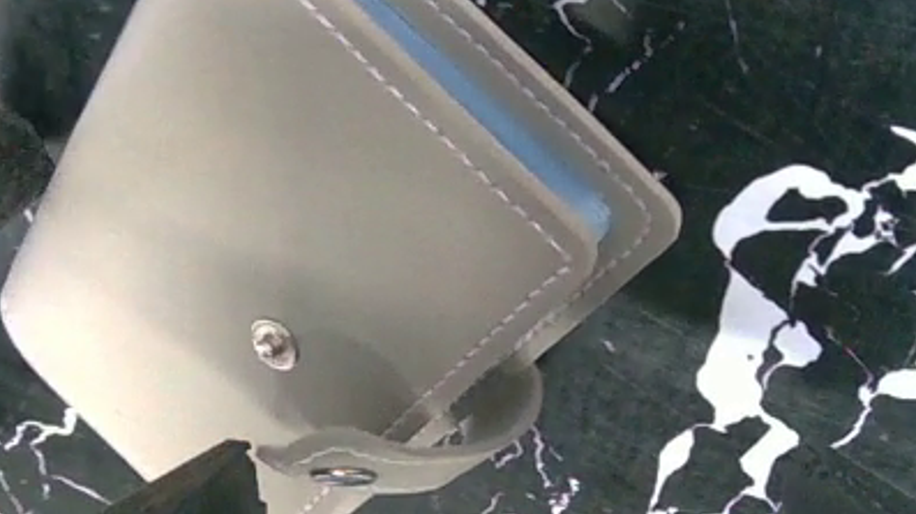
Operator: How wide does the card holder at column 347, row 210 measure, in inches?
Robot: About 3.2 inches across.
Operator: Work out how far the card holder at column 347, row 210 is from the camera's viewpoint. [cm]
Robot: 13.5 centimetres from the camera.
